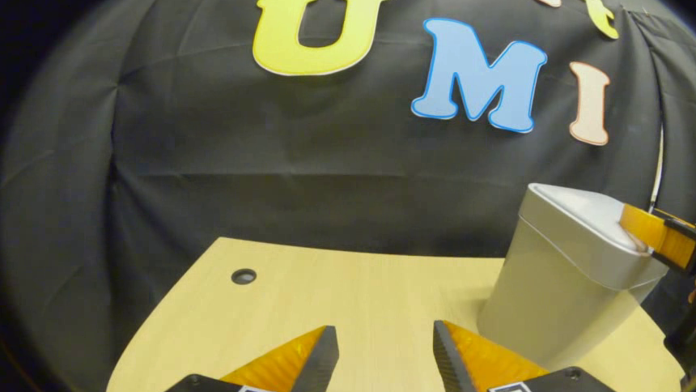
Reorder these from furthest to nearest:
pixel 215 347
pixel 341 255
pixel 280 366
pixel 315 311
pixel 341 255
pixel 315 311
pixel 215 347
pixel 280 366

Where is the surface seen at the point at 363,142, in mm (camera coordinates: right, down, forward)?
(32, -133, 548)

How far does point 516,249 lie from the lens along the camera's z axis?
280 millimetres

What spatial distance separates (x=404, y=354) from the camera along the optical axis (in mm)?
288

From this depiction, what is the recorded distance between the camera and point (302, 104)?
20.60 inches

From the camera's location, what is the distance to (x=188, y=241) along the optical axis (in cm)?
61.8

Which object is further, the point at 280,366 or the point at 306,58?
the point at 306,58

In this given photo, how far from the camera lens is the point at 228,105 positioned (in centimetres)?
51.1

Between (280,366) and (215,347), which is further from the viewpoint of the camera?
(215,347)

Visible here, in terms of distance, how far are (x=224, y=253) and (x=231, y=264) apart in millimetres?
53

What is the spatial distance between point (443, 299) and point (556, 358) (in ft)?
0.824

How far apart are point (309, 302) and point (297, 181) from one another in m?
0.300

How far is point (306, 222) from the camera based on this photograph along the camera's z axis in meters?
0.608

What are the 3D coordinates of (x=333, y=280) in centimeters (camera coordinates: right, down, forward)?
(-2.9, 17.7, 45.7)

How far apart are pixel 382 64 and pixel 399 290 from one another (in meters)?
0.518

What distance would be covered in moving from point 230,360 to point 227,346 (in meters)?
0.031

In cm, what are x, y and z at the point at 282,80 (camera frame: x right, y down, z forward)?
(-14.9, -28.5, 50.1)

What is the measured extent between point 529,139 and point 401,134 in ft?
1.033

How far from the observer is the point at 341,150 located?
55.5 cm

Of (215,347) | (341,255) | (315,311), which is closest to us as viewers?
(215,347)

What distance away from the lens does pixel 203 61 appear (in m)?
0.466

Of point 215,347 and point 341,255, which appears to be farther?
point 341,255

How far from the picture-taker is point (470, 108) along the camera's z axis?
494 millimetres
